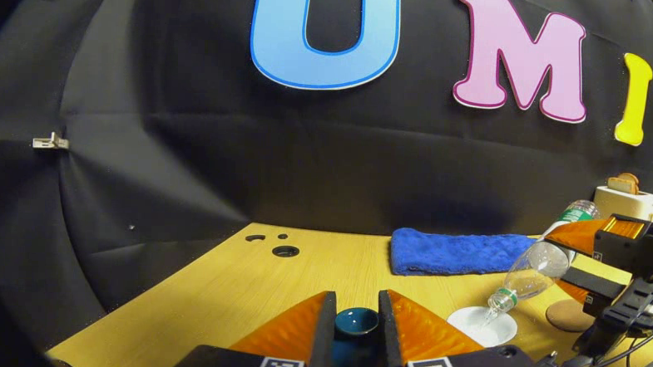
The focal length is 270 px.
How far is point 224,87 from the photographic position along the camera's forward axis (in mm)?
476

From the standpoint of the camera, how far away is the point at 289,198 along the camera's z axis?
0.583 meters

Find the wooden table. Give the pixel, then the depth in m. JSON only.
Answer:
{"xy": [218, 300], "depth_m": 0.320}

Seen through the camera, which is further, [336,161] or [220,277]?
[336,161]

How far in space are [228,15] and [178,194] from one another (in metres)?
0.480

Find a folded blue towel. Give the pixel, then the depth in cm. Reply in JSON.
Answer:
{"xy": [460, 252], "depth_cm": 45.9}

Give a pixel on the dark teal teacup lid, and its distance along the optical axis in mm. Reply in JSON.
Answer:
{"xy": [356, 327], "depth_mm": 116}

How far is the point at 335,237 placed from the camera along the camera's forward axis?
1.955 ft

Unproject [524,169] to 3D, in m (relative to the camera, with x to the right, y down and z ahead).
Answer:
(0.417, -0.027, 0.444)

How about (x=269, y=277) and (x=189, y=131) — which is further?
(x=189, y=131)

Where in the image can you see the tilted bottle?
(526, 275)

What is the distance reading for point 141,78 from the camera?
1.536ft

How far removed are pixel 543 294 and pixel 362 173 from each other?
17.03 inches

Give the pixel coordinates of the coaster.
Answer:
(566, 316)

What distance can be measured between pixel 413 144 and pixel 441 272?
27.3 centimetres

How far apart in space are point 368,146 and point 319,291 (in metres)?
0.307

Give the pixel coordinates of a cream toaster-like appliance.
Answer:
[627,199]

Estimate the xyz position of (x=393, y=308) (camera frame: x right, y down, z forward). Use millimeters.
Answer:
(33, 75, 121)

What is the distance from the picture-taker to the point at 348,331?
112 millimetres

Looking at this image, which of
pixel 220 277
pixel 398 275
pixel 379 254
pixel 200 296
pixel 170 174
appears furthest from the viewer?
pixel 170 174

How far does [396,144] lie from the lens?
1.572 ft

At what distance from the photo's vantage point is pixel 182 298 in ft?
1.005

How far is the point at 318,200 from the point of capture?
0.571 m
